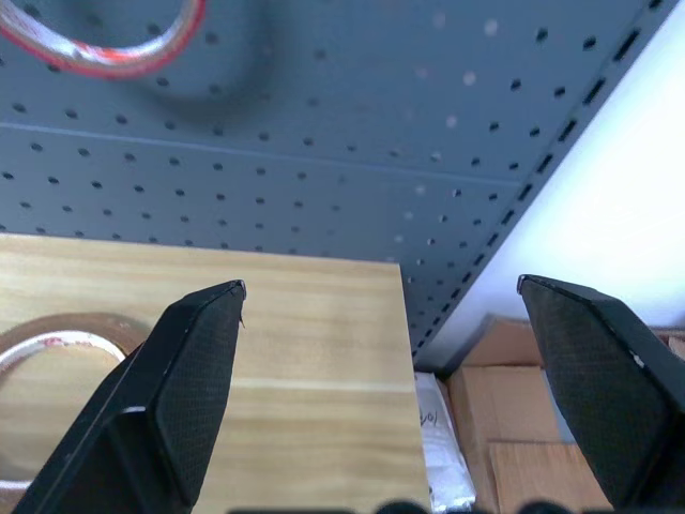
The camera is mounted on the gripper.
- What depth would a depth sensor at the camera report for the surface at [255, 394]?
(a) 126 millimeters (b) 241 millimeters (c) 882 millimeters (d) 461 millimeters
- b
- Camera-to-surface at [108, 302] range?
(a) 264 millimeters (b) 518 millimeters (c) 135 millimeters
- a
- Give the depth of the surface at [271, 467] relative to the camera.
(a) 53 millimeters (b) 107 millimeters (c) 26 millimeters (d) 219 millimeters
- d
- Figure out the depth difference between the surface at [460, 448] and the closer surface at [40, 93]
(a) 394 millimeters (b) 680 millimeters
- a
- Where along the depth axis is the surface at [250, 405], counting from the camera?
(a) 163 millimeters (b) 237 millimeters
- b
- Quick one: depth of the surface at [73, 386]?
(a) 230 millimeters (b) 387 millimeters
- a
